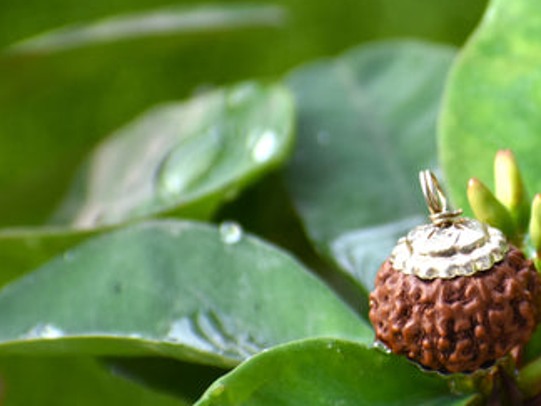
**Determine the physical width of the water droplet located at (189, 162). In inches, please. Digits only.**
0.2

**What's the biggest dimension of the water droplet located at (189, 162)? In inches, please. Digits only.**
0.5

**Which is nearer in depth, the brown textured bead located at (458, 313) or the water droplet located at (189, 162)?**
brown textured bead

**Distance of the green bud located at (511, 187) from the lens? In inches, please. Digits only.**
8.2

